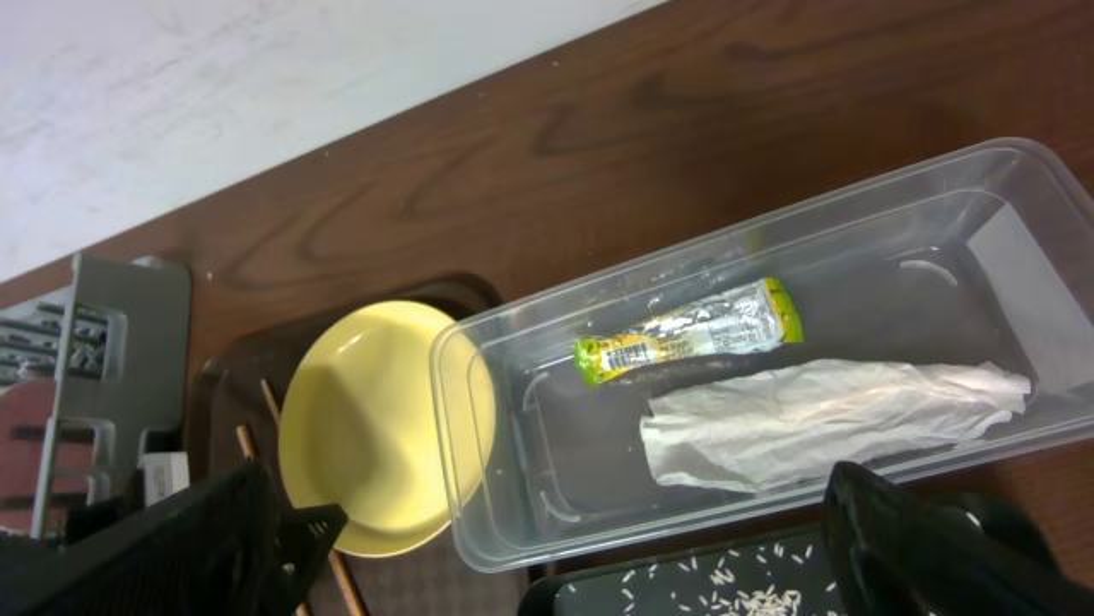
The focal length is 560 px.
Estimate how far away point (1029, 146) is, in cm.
25.1
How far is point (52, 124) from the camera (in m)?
0.46
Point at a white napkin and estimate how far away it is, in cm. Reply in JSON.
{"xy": [754, 433], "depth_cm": 31.9}
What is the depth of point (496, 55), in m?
0.48
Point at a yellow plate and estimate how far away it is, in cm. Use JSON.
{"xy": [359, 421], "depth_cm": 44.0}
